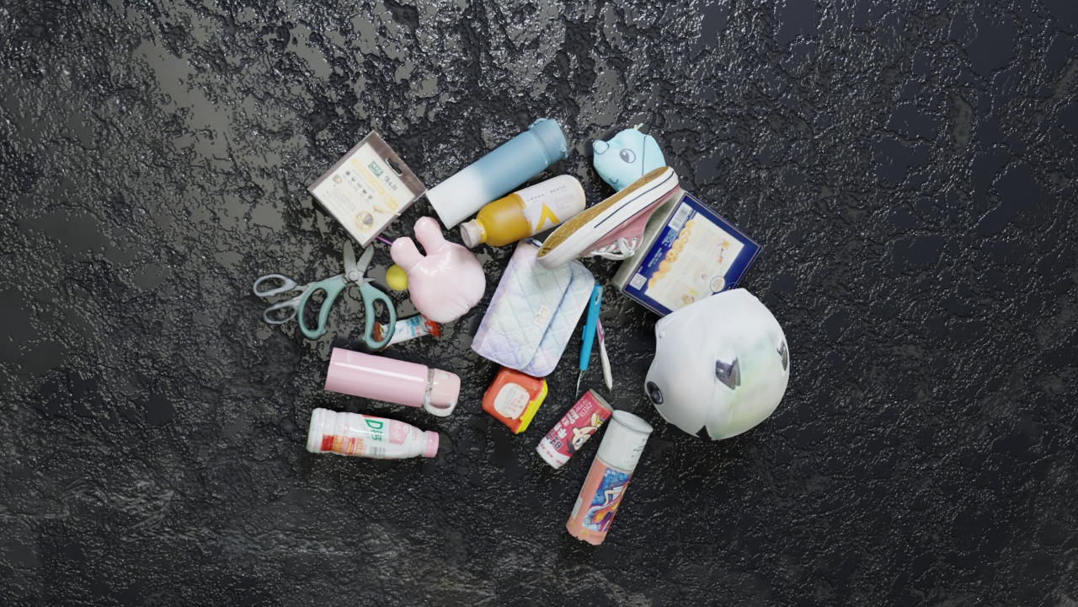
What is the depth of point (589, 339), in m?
1.219
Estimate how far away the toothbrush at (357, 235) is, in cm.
114.6
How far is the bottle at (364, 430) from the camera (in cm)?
119.5
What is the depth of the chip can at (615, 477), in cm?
127.8
